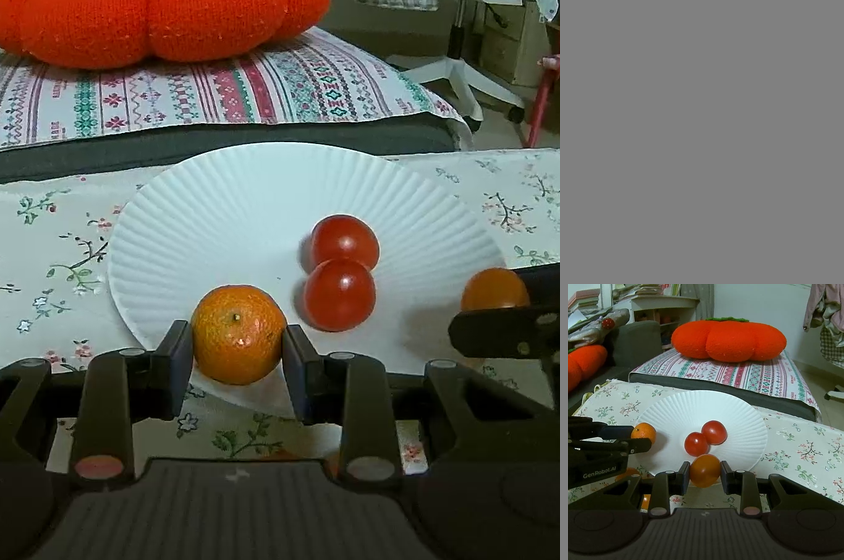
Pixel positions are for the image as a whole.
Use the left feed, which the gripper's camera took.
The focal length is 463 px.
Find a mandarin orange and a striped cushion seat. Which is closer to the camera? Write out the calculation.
Mandarin orange: at (239, 334), depth ≈ 14.6 cm
Striped cushion seat: at (157, 94), depth ≈ 37.3 cm
Compare the depths: 14.6 < 37.3
Closer: mandarin orange
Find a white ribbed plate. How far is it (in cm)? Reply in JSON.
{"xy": [225, 200], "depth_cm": 28.9}
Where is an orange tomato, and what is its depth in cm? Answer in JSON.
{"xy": [494, 289], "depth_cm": 15.8}
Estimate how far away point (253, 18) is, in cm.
36.0
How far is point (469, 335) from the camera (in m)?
0.15
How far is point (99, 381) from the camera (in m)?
0.09
